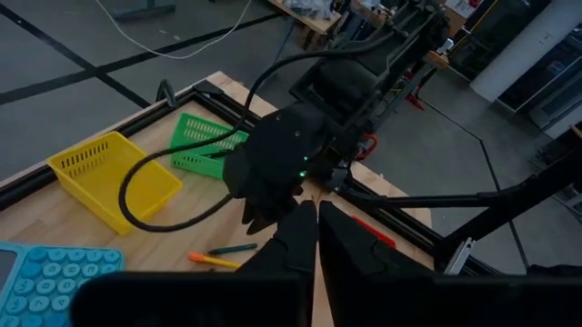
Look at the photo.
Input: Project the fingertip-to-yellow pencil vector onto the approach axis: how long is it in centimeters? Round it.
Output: 29cm
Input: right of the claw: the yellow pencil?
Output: no
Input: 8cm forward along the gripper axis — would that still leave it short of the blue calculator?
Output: yes
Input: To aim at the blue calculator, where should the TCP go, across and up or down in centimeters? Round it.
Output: left 30cm, down 18cm
